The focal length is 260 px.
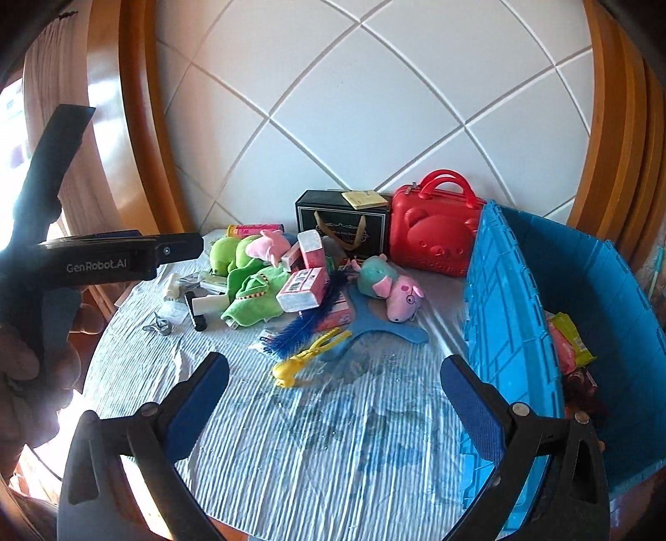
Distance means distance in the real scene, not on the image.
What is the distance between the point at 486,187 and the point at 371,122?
38.6 centimetres

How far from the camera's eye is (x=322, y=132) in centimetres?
67.8

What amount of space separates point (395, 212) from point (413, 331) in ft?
1.045

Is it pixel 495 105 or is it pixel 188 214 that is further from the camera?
pixel 188 214

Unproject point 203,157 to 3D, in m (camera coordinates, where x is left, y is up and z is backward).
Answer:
(0.502, 0.495, -0.831)

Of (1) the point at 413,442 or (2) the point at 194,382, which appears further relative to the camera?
(1) the point at 413,442

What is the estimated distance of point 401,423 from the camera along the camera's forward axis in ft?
1.452

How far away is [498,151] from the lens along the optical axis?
0.546 m

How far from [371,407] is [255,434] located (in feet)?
0.783

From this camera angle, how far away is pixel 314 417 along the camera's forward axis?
0.464 metres

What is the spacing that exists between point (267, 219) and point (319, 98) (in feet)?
1.612

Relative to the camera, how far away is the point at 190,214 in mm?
1036

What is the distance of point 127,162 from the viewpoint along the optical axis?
0.755 metres

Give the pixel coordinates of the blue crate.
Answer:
(583, 333)

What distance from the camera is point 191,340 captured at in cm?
60.6

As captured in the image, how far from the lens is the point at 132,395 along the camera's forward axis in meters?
0.463

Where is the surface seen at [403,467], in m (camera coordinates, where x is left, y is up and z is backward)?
(-0.132, -0.341, -0.374)

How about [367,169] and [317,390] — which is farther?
[367,169]
